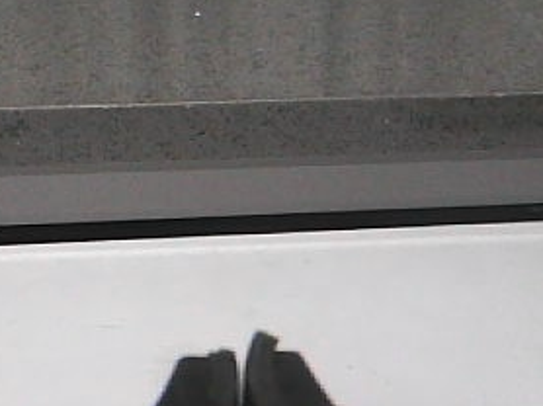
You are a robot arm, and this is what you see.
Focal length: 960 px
the point at x=333, y=227 depth (from camera) (millimeters) ... 630
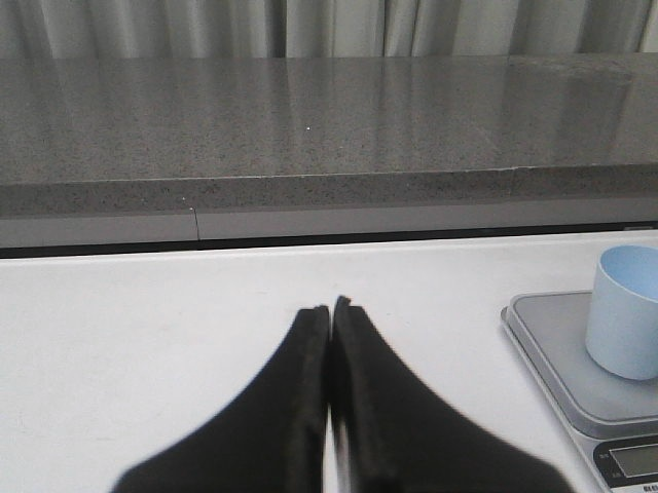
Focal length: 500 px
the point at x=246, y=304 depth (from camera) (millimeters) ... 519
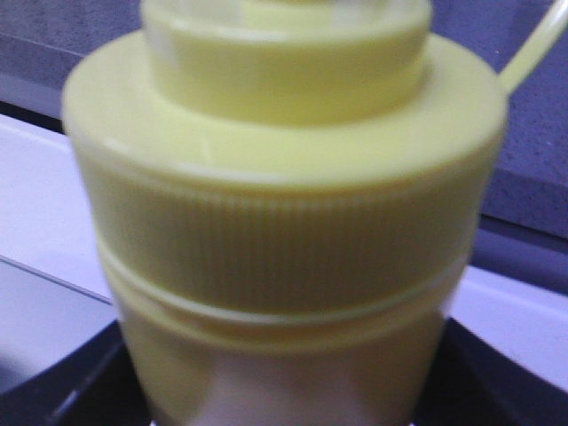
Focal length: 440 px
the point at x=317, y=220 depth (from camera) (millimeters) ... 47
